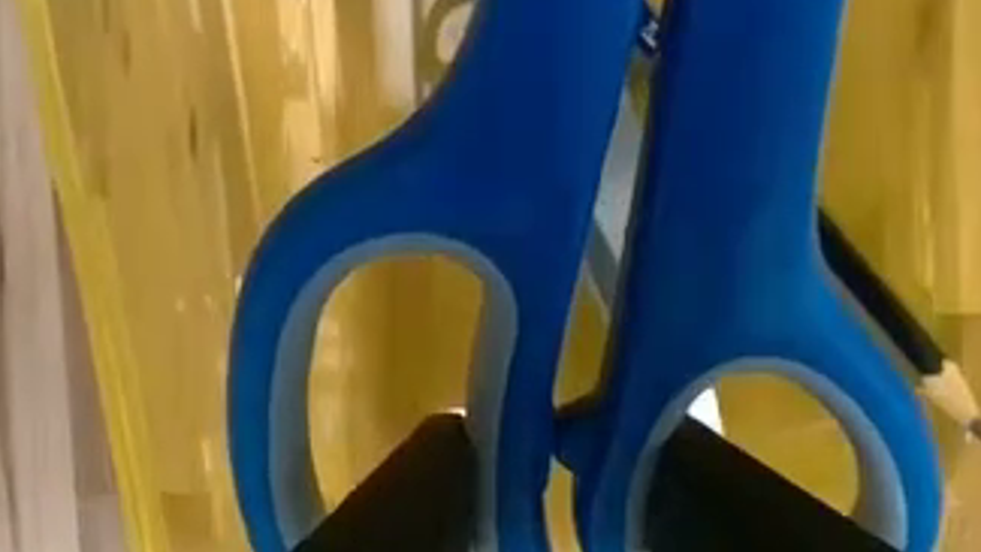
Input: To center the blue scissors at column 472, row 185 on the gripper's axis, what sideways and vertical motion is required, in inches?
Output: 0.4 inches to the left, 1.3 inches up
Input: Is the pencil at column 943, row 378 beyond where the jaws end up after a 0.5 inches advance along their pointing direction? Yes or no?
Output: Yes
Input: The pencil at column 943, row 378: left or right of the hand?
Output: Right
